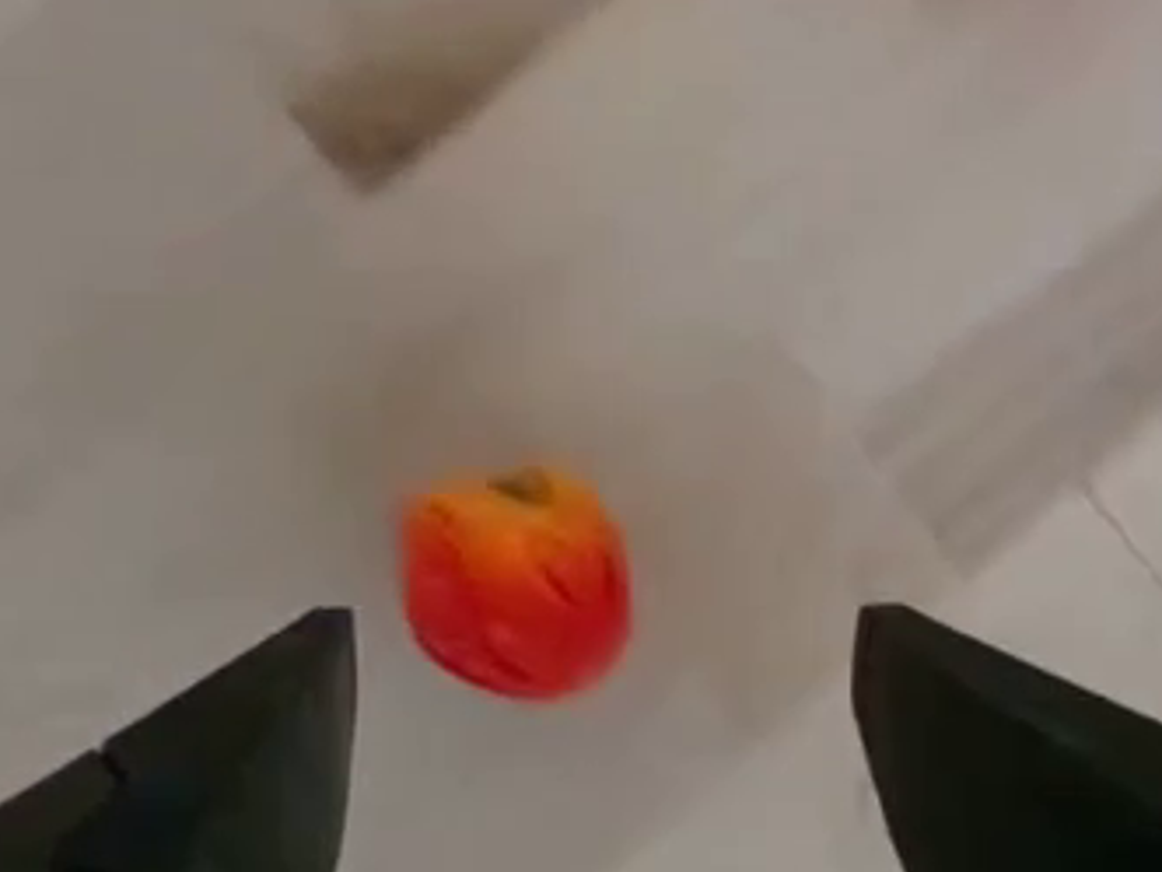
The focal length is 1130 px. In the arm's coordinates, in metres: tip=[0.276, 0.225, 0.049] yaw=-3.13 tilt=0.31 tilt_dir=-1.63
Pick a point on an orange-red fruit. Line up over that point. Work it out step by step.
Orange-red fruit: pixel (516, 579)
Spot straight below the gripper: (578, 601)
Offset right in the picture ≈ -0.007 m
Offset up in the picture ≈ 0.002 m
Picture right, in the arm's axes = (cos(yaw), sin(yaw)) = (cos(-3.13), sin(-3.13)) = (-1.000, -0.012)
Picture up, in the arm's axes = (-sin(yaw), cos(yaw)) = (0.012, -1.000)
Move = offset right × picture right + offset up × picture up = -0.007 × (-1.000, -0.012) + 0.002 × (0.012, -1.000) = (0.007, -0.002) m
New position = tip + move = (0.276, 0.225) + (0.007, -0.002) = (0.283, 0.223) m
Length of the move = √(0.007² + (-0.002)²) = 0.007 m
Lined up already (within 0.02 m)? 0.007 < 0.02, so yes
